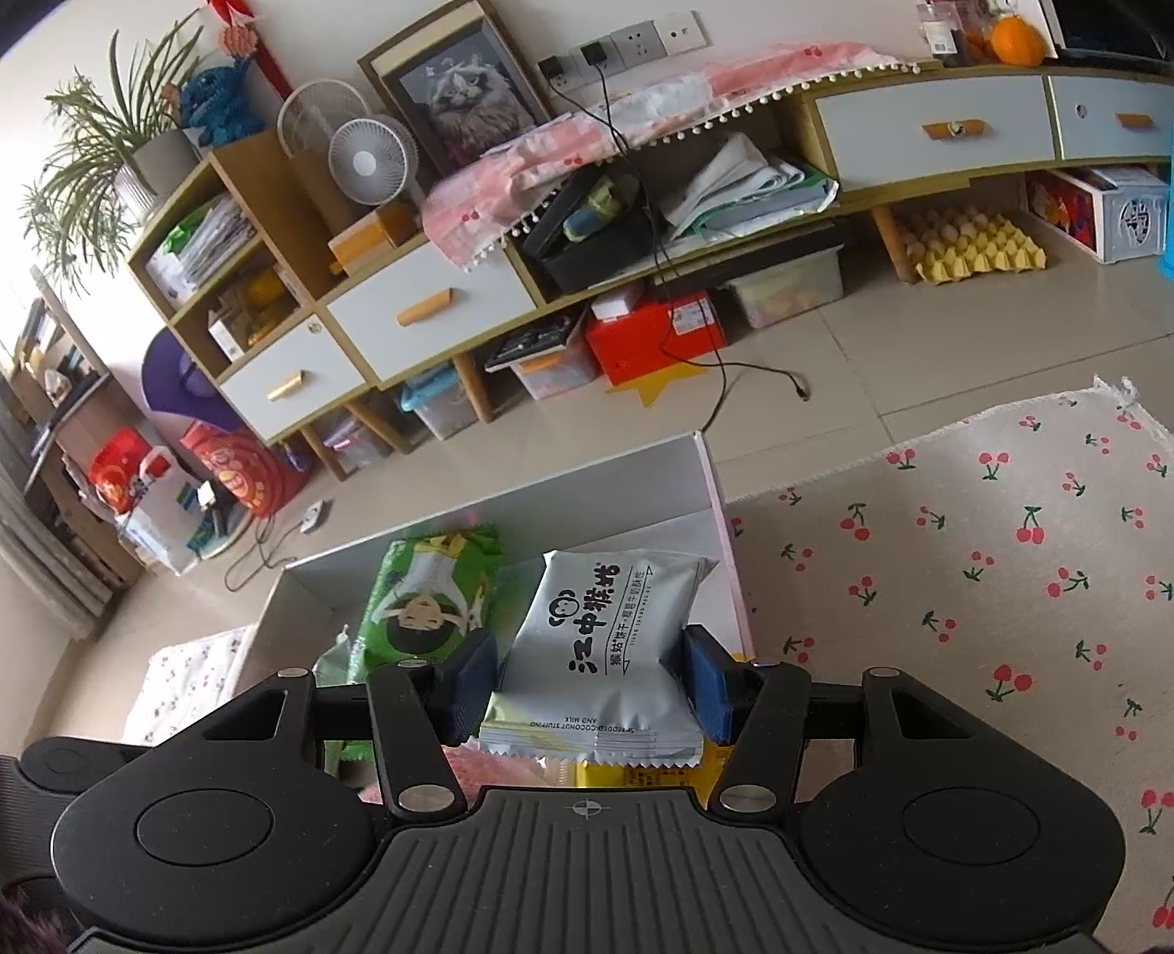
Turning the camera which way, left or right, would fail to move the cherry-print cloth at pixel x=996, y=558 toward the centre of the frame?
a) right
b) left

b

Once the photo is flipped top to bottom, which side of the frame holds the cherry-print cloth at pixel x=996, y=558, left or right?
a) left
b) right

b

